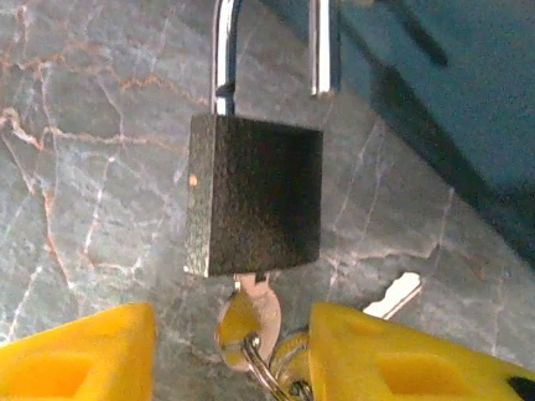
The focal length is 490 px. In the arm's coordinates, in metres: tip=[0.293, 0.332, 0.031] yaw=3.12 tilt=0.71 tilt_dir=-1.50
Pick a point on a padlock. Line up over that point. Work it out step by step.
Padlock: at (254, 194)
Going straight down, the gripper lands at: (238, 320)
Offset right in the picture ≈ 0.006 m
Offset up in the picture ≈ 0.022 m
Picture right, in the arm's axes = (cos(yaw), sin(yaw)) = (cos(3.12), sin(3.12)) = (-1.000, 0.022)
Picture up, in the arm's axes = (-sin(yaw), cos(yaw)) = (-0.022, -1.000)
Move = offset right * picture right + offset up * picture up = 0.006 * (-1.000, 0.022) + 0.022 * (-0.022, -1.000) = (-0.006, -0.022) m
Target = tip + move = (0.293, 0.332) + (-0.006, -0.022) = (0.287, 0.310) m
Distance to move = sqrt((-0.006)^2 + (-0.022)^2) = 0.023 m
Lined up already (within 0.02 m)? 0.023 >= 0.02, so no
